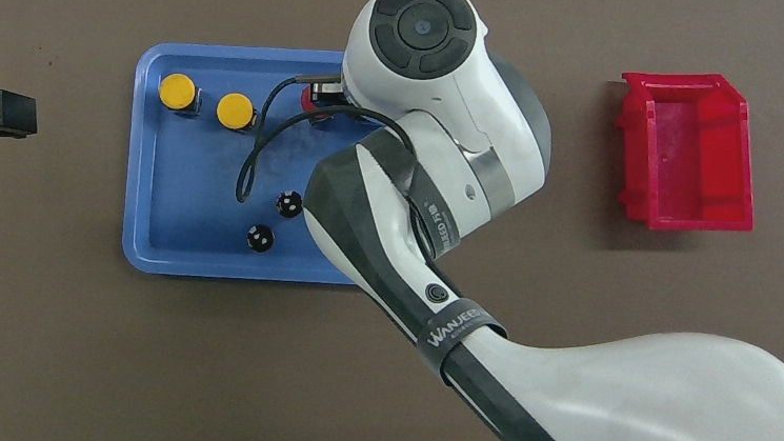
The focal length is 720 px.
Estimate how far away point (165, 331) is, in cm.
83.2
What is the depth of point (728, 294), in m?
0.840
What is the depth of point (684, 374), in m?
0.359
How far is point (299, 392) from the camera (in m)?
0.821
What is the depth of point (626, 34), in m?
0.873
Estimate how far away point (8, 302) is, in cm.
83.5
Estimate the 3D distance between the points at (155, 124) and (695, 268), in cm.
65.3
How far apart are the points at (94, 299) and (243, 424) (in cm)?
22.3
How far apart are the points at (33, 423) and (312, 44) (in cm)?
54.2
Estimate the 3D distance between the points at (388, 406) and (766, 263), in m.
0.473
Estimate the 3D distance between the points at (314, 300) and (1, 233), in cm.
37.3
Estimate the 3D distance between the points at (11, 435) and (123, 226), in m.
0.266
